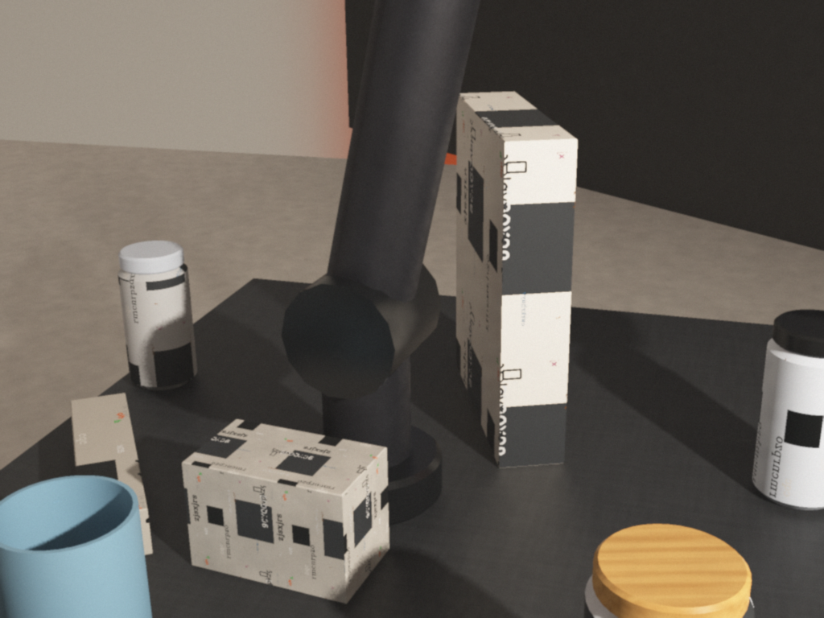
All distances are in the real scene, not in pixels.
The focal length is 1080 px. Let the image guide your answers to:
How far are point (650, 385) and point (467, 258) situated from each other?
21.0cm

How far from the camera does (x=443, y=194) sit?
467.5 centimetres

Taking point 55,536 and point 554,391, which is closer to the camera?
point 55,536

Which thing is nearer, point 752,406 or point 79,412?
point 79,412

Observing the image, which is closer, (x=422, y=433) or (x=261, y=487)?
(x=261, y=487)

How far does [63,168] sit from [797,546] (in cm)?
496.3

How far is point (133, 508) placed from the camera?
2.030ft

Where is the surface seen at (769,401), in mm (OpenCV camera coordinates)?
(256, 66, 773)

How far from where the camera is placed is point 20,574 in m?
0.584

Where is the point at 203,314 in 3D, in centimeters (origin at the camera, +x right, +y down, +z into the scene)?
(-64.6, 1.6, 335.5)

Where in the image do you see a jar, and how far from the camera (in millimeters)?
[157,315], 959 millimeters

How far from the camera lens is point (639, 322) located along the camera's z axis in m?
1.133

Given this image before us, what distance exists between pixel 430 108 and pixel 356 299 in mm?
134

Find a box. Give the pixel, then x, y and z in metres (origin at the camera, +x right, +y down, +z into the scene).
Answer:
(514, 273), at (0.075, -0.026, 0.790)

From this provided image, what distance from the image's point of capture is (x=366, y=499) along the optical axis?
69.4 centimetres

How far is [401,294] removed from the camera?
73.3cm

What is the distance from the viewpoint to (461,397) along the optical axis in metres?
0.967

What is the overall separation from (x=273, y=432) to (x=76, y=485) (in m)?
0.138

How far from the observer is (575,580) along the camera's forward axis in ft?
2.318
